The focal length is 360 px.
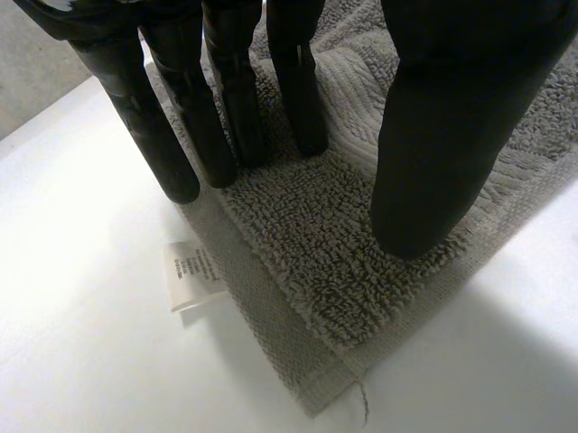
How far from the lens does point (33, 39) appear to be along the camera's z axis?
1.744 ft

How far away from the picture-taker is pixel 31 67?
0.546 m

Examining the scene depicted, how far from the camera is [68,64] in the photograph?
22.24 inches

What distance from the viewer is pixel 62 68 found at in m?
0.564

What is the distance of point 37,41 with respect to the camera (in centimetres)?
53.5
